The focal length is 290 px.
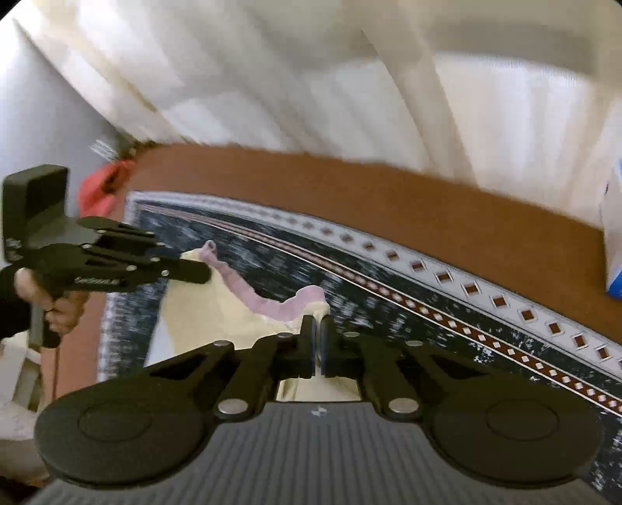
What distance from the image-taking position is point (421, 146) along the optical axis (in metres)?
0.26

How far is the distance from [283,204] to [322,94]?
0.13 m

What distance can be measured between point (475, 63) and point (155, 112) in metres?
0.69

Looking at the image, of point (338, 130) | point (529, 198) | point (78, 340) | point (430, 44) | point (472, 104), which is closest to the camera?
point (430, 44)

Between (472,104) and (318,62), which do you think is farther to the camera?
(318,62)

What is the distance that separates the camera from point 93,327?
0.37m

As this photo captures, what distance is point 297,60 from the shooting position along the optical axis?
242 millimetres

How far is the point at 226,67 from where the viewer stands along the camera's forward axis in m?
0.29

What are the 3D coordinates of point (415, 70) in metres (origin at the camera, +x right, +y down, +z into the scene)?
(0.077, -0.149, 0.189)

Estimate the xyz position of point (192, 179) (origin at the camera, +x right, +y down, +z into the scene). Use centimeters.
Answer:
(-22.4, -13.8, 47.5)

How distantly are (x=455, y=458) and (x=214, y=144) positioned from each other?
2.029ft

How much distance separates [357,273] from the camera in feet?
0.76

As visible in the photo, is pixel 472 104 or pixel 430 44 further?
pixel 472 104

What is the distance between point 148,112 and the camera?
583 millimetres

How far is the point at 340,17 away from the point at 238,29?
0.12 m

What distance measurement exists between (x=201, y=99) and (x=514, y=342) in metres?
0.52

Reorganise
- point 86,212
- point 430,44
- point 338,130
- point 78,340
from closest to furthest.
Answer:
point 430,44 < point 338,130 < point 78,340 < point 86,212

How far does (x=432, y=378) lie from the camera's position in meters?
0.06

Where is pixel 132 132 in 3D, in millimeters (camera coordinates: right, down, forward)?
(-642, -431, 794)

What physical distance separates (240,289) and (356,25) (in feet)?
0.80

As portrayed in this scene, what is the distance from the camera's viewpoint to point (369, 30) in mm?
176

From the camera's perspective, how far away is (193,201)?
41.6cm

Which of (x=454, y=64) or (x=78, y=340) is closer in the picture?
(x=454, y=64)
